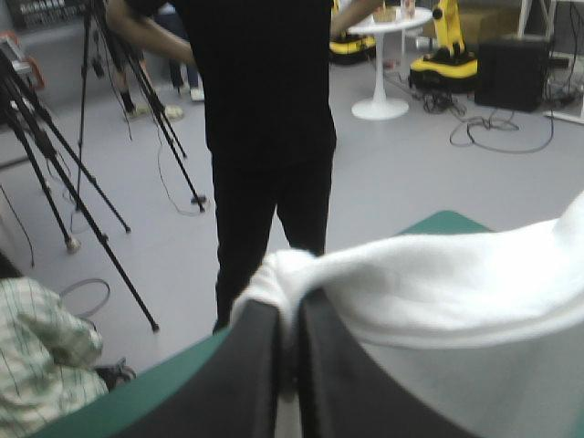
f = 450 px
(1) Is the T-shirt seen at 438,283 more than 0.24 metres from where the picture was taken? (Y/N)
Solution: N
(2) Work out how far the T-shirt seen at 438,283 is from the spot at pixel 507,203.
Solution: 2.59 metres
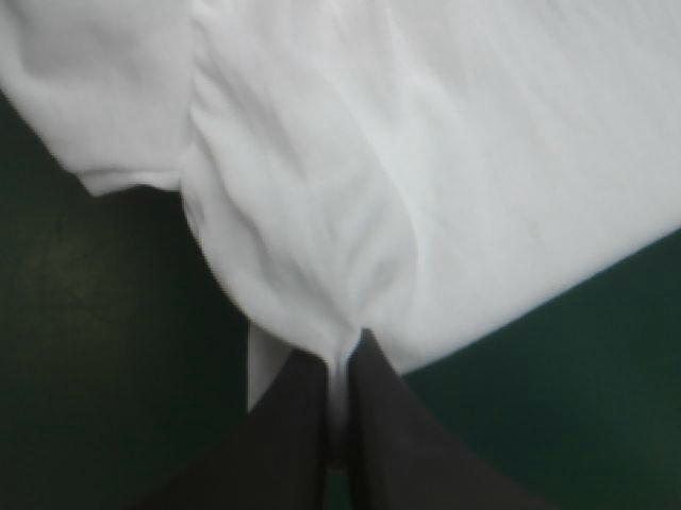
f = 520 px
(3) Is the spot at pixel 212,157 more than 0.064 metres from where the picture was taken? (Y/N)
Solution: Y
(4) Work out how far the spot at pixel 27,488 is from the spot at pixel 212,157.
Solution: 0.13 metres
